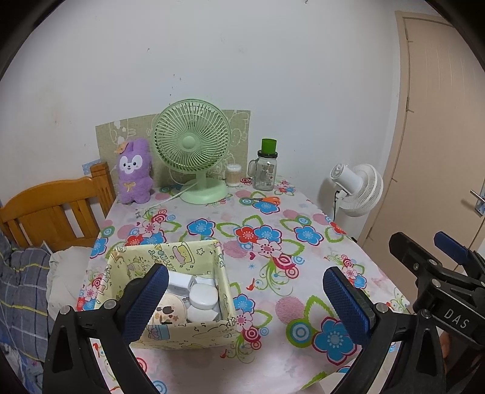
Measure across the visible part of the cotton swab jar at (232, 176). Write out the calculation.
Actual size ≈ 8.9 cm
Opposite edges: (232, 186), (234, 163)
Apparent size = √((234 - 232)² + (186 - 163)²) = 23 px
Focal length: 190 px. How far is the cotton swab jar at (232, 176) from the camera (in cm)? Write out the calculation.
Distance = focal length × actual size / apparent size = 190 × 8.9 / 23 = 73.5 cm
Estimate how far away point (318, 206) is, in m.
1.050
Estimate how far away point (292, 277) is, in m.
0.365
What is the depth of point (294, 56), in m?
0.548
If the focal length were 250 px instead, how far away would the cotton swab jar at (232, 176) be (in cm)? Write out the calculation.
Distance = focal length × actual size / apparent size = 250 × 8.9 / 23 = 96.7 cm
